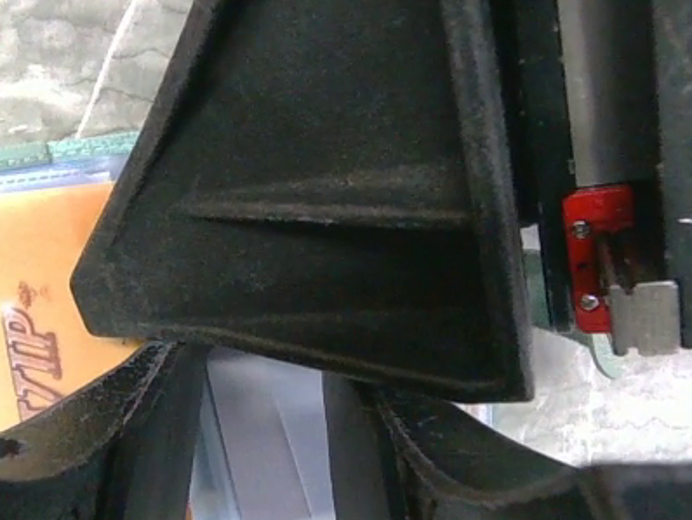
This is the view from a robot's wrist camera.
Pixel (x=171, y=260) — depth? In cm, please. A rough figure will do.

Somewhere near 11 centimeters.

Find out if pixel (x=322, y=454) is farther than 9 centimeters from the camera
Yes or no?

yes

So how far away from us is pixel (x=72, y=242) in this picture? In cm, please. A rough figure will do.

Pixel (x=72, y=242) sits about 14 centimeters away.

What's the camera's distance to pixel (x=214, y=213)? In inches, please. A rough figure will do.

Its depth is about 4 inches.

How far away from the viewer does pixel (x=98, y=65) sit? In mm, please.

142 millimeters, roughly.

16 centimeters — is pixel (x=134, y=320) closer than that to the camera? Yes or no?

yes

